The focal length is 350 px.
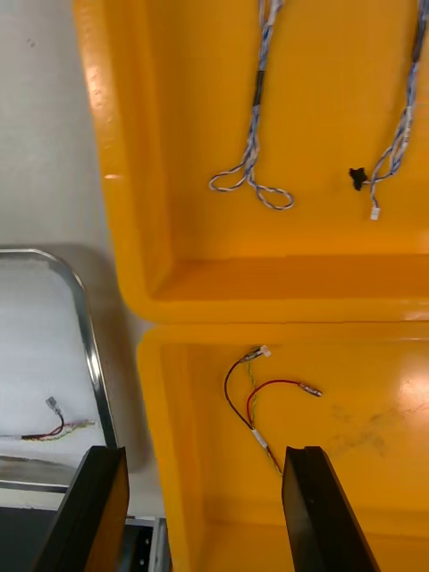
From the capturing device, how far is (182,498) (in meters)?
0.290

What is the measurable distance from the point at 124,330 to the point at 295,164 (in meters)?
0.192

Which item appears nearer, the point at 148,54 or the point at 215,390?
the point at 148,54

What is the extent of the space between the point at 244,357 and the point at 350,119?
192 millimetres

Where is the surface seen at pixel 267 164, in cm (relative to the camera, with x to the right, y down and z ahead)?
(4.1, -8.3, 23.9)

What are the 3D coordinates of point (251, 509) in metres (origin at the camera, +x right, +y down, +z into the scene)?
(0.048, 0.239, 0.373)

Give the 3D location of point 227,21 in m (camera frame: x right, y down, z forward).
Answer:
(0.012, -0.160, 0.211)

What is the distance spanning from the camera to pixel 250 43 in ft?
0.702

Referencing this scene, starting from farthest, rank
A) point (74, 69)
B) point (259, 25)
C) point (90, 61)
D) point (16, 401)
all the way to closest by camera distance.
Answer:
point (16, 401) → point (74, 69) → point (259, 25) → point (90, 61)

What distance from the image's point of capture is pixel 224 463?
13.80 inches

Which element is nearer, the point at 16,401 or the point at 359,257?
the point at 359,257

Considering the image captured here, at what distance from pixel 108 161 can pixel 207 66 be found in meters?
0.097

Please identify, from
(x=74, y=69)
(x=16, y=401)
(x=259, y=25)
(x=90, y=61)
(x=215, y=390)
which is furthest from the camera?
(x=16, y=401)

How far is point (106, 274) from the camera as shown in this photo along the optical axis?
289 mm

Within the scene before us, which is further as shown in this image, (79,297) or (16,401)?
(16,401)

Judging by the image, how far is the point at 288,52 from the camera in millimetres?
213

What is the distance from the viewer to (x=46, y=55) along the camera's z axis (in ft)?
0.759

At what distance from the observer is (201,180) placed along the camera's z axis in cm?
24.9

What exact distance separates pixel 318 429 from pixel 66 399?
237 millimetres

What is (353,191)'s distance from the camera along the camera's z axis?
239mm

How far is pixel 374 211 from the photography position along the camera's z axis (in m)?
0.239

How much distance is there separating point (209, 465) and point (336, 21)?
37.6cm

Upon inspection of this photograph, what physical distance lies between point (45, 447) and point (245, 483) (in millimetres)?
211
